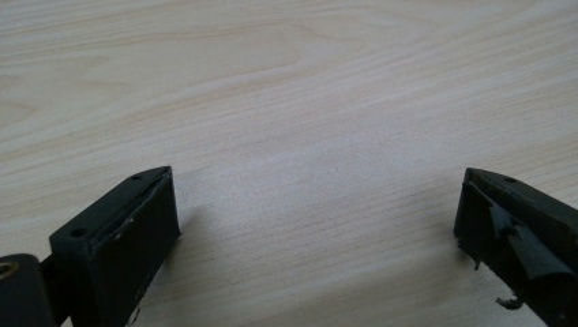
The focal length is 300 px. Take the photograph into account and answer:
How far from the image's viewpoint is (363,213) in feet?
0.342

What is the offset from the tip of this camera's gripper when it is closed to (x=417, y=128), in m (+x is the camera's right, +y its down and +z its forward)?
(0.042, -0.022, 0.005)

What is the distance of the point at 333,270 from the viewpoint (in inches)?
3.79

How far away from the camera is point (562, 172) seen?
0.109 m

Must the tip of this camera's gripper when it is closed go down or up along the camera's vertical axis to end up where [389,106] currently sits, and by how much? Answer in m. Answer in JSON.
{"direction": "up", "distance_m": 0.031}

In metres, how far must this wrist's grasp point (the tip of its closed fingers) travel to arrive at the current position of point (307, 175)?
0.005

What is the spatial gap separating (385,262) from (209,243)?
0.194 ft

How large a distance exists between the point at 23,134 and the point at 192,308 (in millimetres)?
104

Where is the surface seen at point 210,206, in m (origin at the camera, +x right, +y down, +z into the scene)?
(-0.028, 0.015, 0.107)

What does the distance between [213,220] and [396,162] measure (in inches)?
2.78

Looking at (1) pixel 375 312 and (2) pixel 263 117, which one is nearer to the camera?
(1) pixel 375 312

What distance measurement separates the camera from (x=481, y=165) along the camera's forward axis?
4.38 inches

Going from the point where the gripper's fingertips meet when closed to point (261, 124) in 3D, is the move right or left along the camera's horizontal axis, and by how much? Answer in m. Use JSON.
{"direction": "left", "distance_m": 0.021}

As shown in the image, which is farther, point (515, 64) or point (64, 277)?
point (515, 64)

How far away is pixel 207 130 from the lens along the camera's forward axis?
0.396 ft

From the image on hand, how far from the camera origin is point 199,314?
92 mm

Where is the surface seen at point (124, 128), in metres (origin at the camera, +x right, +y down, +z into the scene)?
(-0.068, -0.015, 0.122)

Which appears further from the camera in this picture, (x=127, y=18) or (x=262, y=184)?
(x=127, y=18)

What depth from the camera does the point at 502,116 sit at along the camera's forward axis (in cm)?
12.0

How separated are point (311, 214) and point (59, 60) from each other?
141mm

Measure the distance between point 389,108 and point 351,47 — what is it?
1.49 inches

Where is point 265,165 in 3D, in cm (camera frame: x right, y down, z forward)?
(-0.9, 0.1, 11.3)

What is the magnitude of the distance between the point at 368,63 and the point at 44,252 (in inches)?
5.77

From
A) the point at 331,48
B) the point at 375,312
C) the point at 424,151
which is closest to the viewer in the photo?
the point at 375,312

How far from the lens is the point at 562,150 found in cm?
11.3

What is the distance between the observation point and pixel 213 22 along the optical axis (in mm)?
149

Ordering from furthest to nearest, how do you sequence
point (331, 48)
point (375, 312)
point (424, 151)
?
1. point (331, 48)
2. point (424, 151)
3. point (375, 312)
